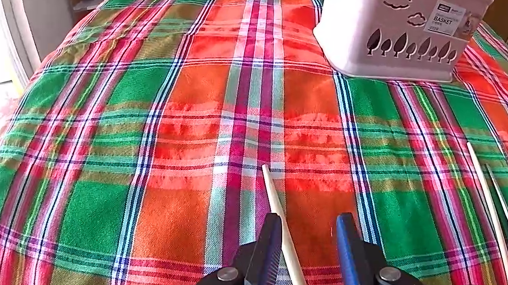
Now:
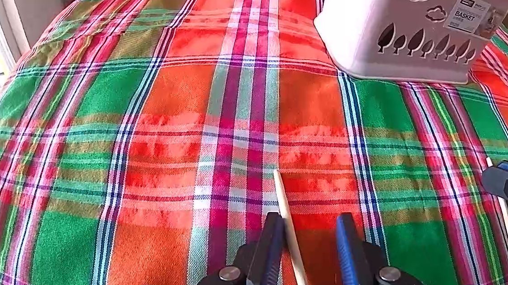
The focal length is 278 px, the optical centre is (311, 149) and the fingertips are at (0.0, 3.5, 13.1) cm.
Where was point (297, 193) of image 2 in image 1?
[299, 164]
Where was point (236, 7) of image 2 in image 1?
[245, 18]
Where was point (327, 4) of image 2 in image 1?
[324, 15]
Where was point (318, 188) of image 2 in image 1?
[317, 161]
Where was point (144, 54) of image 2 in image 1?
[167, 55]
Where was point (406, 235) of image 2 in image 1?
[392, 201]
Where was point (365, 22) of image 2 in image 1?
[355, 29]
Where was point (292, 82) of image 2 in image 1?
[294, 79]
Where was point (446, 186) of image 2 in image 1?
[428, 163]
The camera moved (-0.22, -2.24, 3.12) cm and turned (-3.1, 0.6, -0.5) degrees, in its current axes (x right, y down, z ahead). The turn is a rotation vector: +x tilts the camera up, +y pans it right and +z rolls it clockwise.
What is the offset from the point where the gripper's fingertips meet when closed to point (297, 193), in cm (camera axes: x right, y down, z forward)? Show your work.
In image 1: (299, 164)
Lens distortion: small
Without the rotation = (299, 164) rotated by (3.1, -0.6, 0.5) degrees = (296, 149)
Parallax in y = 149 - 193 = -44 px
Pixels from centre = 149 - 149 = 0 px
Depth = (focal length * move down - pixels from centre * move ahead) / parallax = (278 * (-2.24) - 0 * 3.12) / (-44) = (-622.72 - 0) / (-44) = -622.72 / (-44) = 14.2 cm
Right of the camera = (x - centre x) * depth / focal length = (297 - 311) * 14.2 / 278 = -0.7 cm
Down from the camera = (y - centre y) * depth / focal length = (193 - 149) * 14.2 / 278 = 2.2 cm
From the fingertips = (right, down, depth) - fingertips = (-0.7, 2.2, 14.2) - (0.0, 3.5, 13.1) = (-0.7, -1.3, 1.1) cm
If I closed now, would that point be between the fingertips? maybe
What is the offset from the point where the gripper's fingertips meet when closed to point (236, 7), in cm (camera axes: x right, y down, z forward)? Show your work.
In image 1: (245, 18)
Lens distortion: too large to triangulate
Estimated depth ≈ 23.1 cm
Right of the camera ≈ -7.1 cm
Down from the camera ≈ -13.4 cm
From the fingertips = (right, down, depth) - fingertips = (-7.1, -13.4, 23.1) - (0.0, 3.5, 13.1) = (-7.1, -16.9, 10.0) cm
If I closed now, would that point be between the fingertips? no
